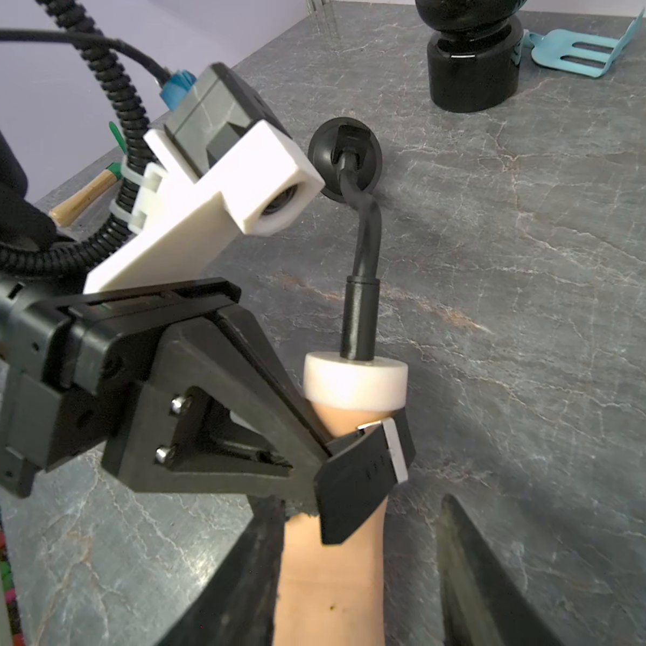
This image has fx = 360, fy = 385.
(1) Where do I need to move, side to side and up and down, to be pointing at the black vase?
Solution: right: 0.107 m and up: 0.142 m
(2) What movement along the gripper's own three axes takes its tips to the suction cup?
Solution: left: 0.014 m, up: 0.078 m and forward: 0.245 m
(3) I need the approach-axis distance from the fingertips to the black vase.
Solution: ~0.344 m
